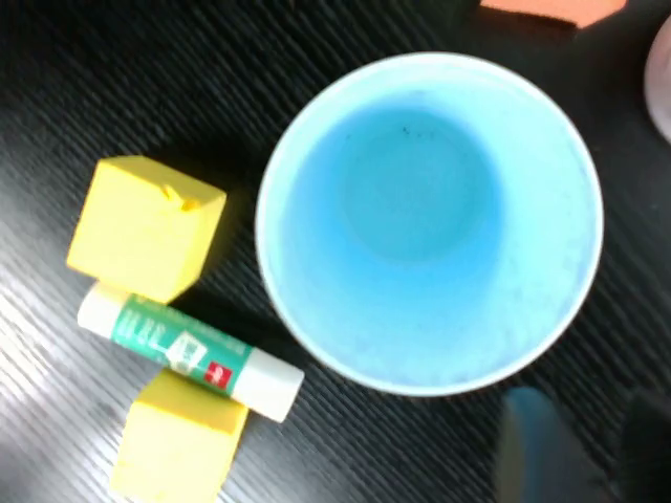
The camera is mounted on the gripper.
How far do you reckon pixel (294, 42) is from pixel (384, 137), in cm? Around 4.4 centimeters.
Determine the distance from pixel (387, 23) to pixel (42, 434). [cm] Around 20.5 centimeters.
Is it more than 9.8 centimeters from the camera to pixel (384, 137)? Yes.
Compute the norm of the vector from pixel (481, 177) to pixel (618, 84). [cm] Around 5.2 centimeters.
